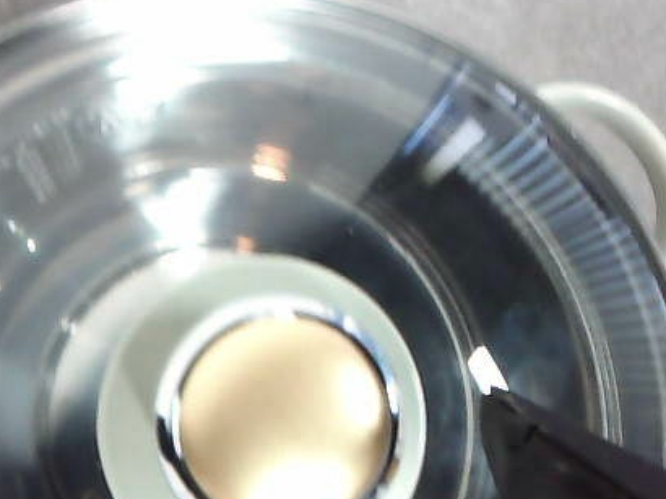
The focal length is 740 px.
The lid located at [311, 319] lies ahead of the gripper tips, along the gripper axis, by 1.5 cm.
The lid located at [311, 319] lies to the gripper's right.
